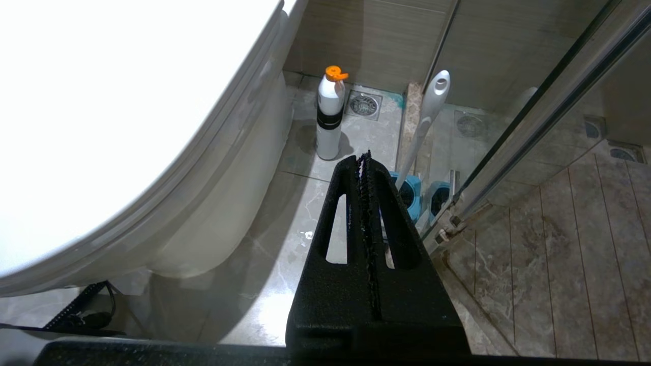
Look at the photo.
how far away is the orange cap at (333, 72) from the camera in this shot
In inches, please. 25.0 in.
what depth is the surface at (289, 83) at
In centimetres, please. 96.6 cm.
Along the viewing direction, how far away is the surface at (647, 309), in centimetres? 67.8 cm.
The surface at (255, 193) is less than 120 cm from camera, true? Yes.
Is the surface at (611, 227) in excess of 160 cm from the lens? No.
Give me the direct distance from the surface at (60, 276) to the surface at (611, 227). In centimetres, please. 104.9 cm.
